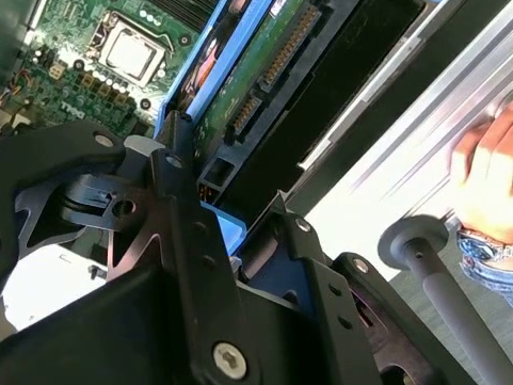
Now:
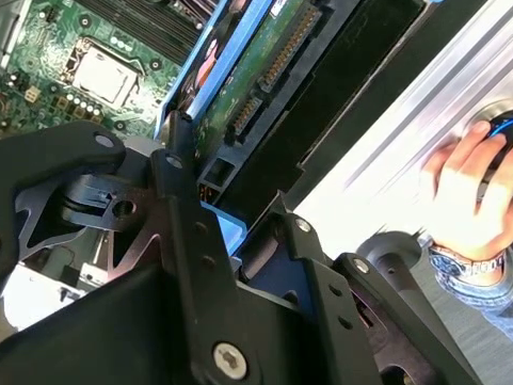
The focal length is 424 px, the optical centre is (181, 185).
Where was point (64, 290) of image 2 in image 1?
[95, 268]
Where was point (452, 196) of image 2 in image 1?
[486, 177]
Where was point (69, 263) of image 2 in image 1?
[98, 242]
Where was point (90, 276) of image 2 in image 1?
hidden
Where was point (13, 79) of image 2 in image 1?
[37, 55]
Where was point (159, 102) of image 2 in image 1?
hidden
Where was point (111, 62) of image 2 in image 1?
[139, 37]
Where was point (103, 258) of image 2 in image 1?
hidden
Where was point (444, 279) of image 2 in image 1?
[469, 266]
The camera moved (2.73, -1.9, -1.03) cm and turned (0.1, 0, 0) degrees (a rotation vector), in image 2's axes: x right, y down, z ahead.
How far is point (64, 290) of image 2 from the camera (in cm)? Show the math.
Same point in image 1: (95, 268)
Lens distortion: small
Without the rotation = (95, 268) rotated by (-0.1, 0, 0) degrees = (95, 269)
Shift in x = 95 - 64 = 31 px
Pixels from centre = 95 - 181 = -86 px
Depth = (focal length * move right - pixels from centre * move ahead) / shift = (424 * 2.73 - (-86) * (-1.03)) / 31 = (1157.52 - 88.58) / 31 = 1068.94 / 31 = 34.5 cm
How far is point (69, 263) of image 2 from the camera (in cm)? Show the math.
Same point in image 1: (98, 242)
Lens distortion: small
Without the rotation = (98, 242) rotated by (-0.1, 0, 0) degrees = (98, 243)
Shift in x = 98 - 69 = 29 px
Pixels from centre = 98 - 181 = -83 px
Depth = (focal length * move right - pixels from centre * move ahead) / shift = (424 * 2.73 - (-83) * (-1.03)) / 29 = (1157.52 - 85.49) / 29 = 1072.03 / 29 = 37.0 cm
